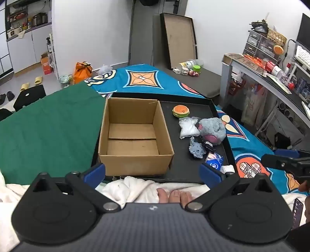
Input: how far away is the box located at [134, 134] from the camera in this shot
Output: The distance from the camera to the box located at [134, 134] comes out to 44.0 centimeters.
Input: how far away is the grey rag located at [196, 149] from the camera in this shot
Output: The distance from the camera to the grey rag located at [196, 149] comes out to 41.8 centimeters.
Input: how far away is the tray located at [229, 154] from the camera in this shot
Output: The distance from the camera to the tray located at [229, 154] comes out to 42.1 centimeters.
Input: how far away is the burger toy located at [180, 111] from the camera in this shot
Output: The distance from the camera to the burger toy located at [180, 111] comes out to 51.1 centimeters.
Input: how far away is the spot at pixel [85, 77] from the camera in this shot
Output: The distance from the camera to the spot at pixel [85, 77] comes out to 130.7 centimeters.
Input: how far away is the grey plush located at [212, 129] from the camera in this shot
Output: The distance from the camera to the grey plush located at [212, 129] comes out to 42.4 centimeters.
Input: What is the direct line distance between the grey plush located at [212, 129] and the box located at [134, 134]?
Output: Going straight from the grey plush located at [212, 129] to the box located at [134, 134] covers 24.3 centimeters.
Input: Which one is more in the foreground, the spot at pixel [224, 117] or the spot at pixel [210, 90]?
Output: Looking at the spot at pixel [224, 117] and the spot at pixel [210, 90], what sits nearer the lens is the spot at pixel [224, 117].
